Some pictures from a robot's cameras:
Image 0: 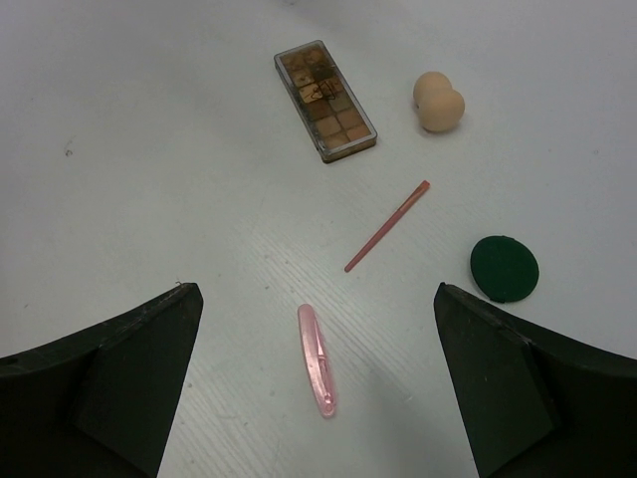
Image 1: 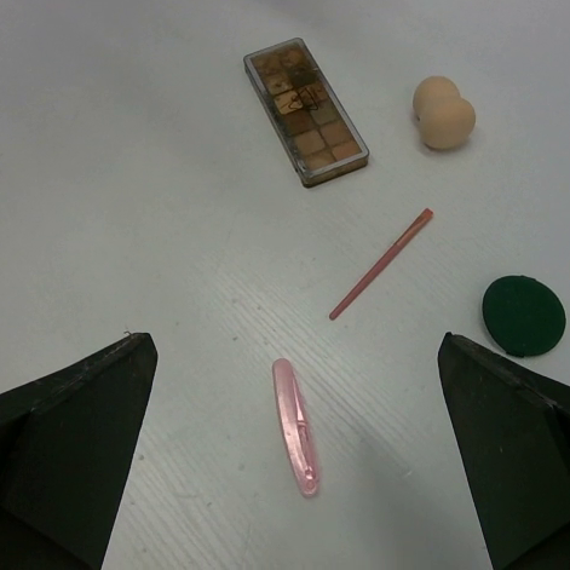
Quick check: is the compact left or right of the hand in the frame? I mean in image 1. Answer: right
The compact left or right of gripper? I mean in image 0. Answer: right
